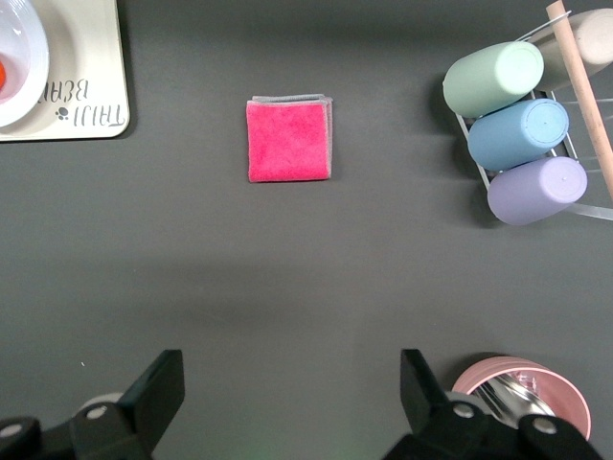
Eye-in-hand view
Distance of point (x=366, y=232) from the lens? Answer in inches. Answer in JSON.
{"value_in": 22.4}

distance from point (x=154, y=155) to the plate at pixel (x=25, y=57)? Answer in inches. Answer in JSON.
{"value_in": 9.1}

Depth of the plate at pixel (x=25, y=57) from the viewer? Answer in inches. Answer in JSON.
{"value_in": 21.3}

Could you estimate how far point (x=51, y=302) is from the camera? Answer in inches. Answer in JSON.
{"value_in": 24.3}

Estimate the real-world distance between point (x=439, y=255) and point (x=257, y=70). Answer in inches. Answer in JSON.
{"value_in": 15.2}

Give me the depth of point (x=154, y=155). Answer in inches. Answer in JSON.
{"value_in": 22.2}

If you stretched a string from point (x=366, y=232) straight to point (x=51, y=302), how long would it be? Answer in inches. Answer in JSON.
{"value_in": 21.1}

